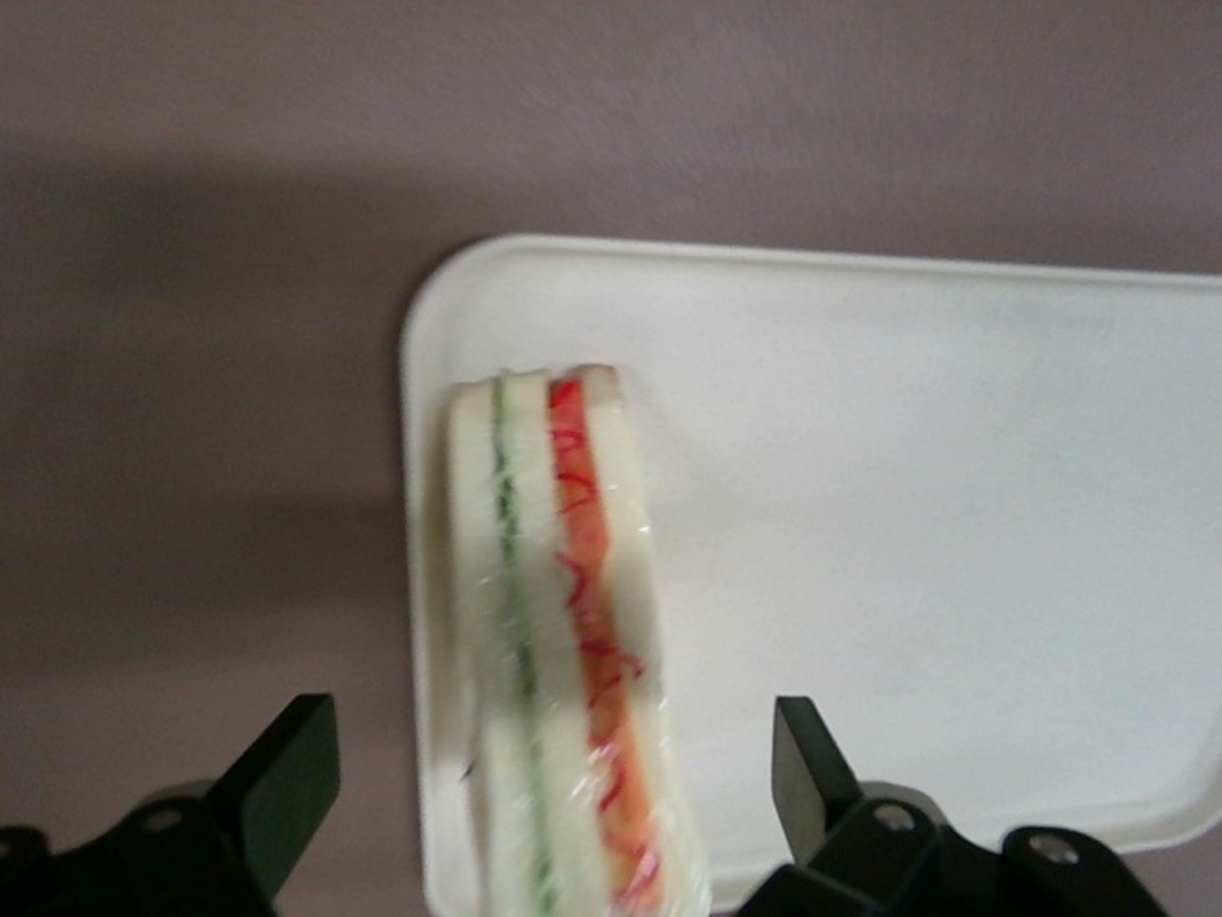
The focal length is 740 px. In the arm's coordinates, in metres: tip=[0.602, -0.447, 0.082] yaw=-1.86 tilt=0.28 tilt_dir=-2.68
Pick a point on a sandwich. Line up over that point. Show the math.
Sandwich: at (566, 650)
Spot straight below the gripper: (554, 671)
Gap right in the picture ~ 0.003 m
Gap up in the picture ~ 0.003 m
Picture right, in the arm's axes = (cos(yaw), sin(yaw)) = (cos(-1.86), sin(-1.86)) = (-0.285, -0.958)
Picture up, in the arm's axes = (-sin(yaw), cos(yaw)) = (0.958, -0.285)
Move = gap right * picture right + gap up * picture up = 0.003 * (-0.285, -0.958) + 0.003 * (0.958, -0.285) = (0.002, -0.004) m
Goal = tip + move = (0.602, -0.447) + (0.002, -0.004) = (0.604, -0.451) m
Length of the move = sqrt(0.002**2 + (-0.004)**2) = 0.004 m
Lined up to begin with (within 0.02 m)? 0.004 < 0.02, so yes
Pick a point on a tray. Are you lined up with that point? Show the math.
Tray: at (917, 554)
Spot straight below the gripper: (554, 671)
Gap right in the picture ~ 0.143 m
Gap up in the picture ~ -0.022 m (measured in the arm's xy plane; from this camera angle, the point appears above the landing spot)
Picture right, in the arm's axes = (cos(yaw), sin(yaw)) = (cos(-1.86), sin(-1.86)) = (-0.285, -0.958)
Picture up, in the arm's axes = (-sin(yaw), cos(yaw)) = (0.958, -0.285)
Move = gap right * picture right + gap up * picture up = 0.143 * (-0.285, -0.958) + (-0.022) * (0.958, -0.285) = (-0.062, -0.131) m
Goal = tip + move = (0.602, -0.447) + (-0.062, -0.131) = (0.540, -0.578) m
Length of the move = sqrt((-0.062)**2 + (-0.131)**2) = 0.145 m
Lined up (within 0.02 m)? 0.145 >= 0.02, so no
